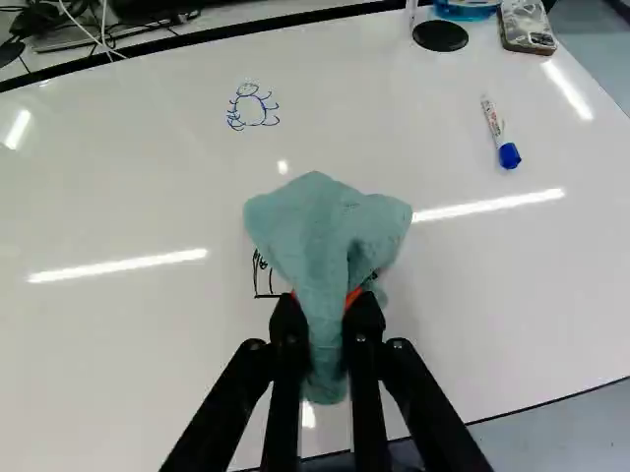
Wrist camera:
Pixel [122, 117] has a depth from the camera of 13.5 inches.
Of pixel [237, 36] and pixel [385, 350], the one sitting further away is pixel [237, 36].
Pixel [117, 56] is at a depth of 16.2 inches.
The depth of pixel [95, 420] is 8.0 inches.
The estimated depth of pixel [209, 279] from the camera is 9.7 inches.
